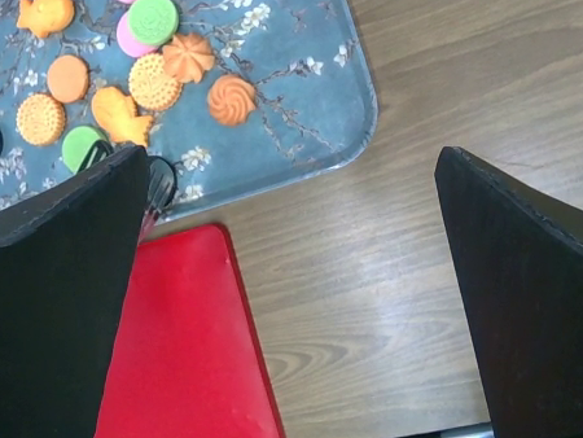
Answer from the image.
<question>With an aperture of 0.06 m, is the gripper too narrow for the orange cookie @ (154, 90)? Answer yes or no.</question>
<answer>No.</answer>
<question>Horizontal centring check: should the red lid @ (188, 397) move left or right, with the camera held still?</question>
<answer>right</answer>
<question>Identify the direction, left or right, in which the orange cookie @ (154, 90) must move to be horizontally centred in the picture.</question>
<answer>right</answer>
